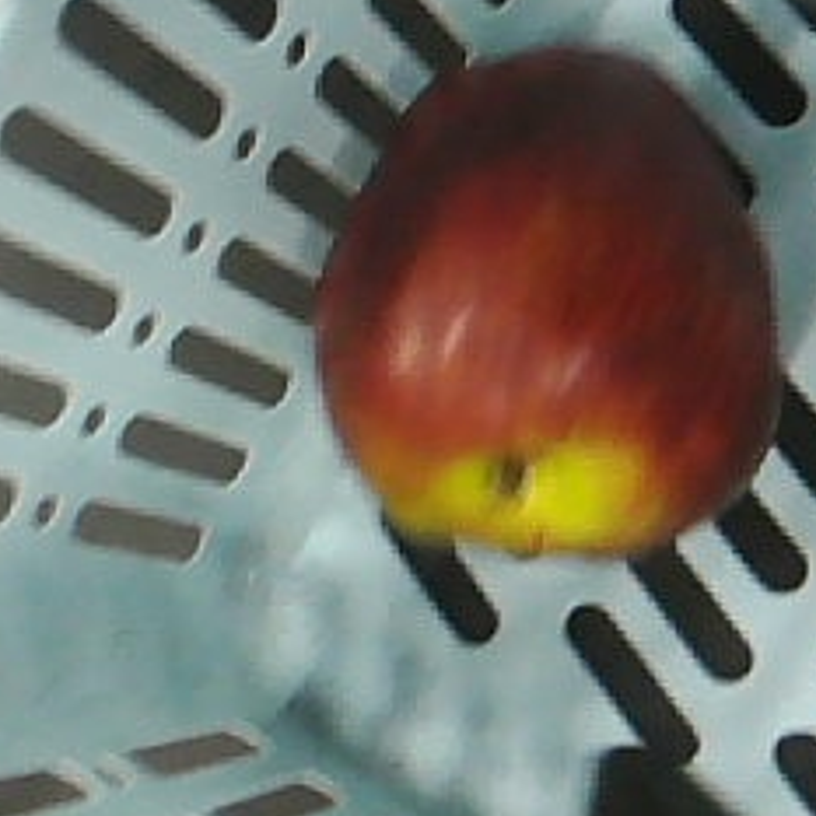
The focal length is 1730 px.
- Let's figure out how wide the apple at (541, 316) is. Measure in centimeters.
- That'd be about 6.7 cm.
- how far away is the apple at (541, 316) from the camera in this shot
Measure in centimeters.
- 23.8 cm, roughly.
